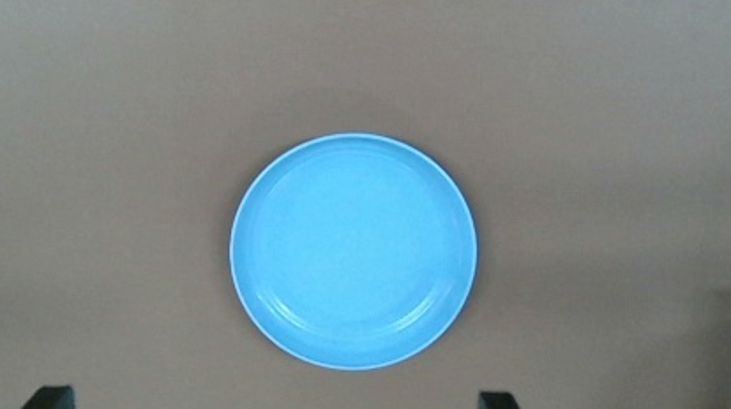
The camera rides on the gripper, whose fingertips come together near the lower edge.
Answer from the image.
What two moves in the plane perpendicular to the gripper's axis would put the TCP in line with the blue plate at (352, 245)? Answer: 0.035 meters to the right; 0.058 meters down
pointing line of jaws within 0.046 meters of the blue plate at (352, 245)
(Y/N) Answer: N
